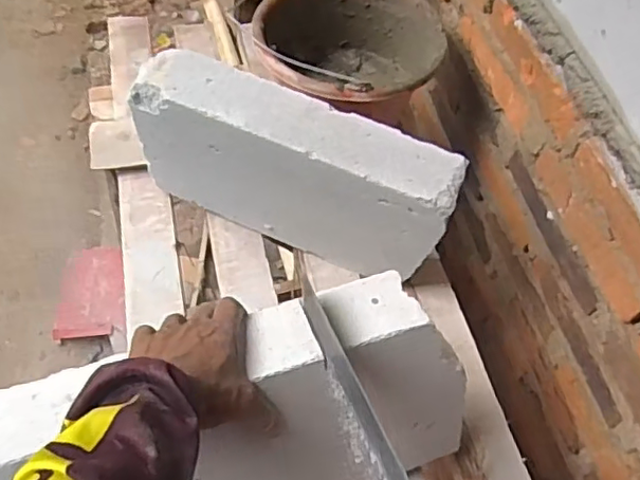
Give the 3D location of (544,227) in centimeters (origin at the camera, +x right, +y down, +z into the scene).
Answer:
(28.1, -1.5, 79.1)

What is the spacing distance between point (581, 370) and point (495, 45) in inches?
16.84

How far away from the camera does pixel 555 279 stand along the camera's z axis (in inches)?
31.30

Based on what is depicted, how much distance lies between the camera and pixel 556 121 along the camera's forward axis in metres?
0.724

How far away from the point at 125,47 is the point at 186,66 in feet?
1.410

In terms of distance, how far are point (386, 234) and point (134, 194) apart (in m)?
0.369

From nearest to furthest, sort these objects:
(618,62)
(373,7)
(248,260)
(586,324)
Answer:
(618,62), (586,324), (248,260), (373,7)

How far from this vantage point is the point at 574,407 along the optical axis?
81.0 cm

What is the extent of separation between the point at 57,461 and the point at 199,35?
3.077 ft

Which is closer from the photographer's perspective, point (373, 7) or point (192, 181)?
point (192, 181)

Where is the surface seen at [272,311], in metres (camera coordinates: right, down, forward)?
(-0.041, 0.062, 0.551)

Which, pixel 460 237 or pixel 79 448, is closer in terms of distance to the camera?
pixel 79 448

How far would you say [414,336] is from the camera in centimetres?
52.3

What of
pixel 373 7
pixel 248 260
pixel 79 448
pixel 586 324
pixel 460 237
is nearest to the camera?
pixel 79 448

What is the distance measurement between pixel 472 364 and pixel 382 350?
25.5 centimetres

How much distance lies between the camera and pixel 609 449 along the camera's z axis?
0.741m

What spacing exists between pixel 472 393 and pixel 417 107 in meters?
0.660

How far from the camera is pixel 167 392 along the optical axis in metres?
0.393

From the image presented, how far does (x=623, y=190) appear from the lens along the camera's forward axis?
63.3 cm

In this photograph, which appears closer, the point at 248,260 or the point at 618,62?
the point at 618,62

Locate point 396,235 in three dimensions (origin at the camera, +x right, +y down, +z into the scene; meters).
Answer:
(0.083, -0.005, 0.693)

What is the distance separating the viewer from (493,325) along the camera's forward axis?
1038 mm

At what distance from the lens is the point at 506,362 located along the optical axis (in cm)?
100.1
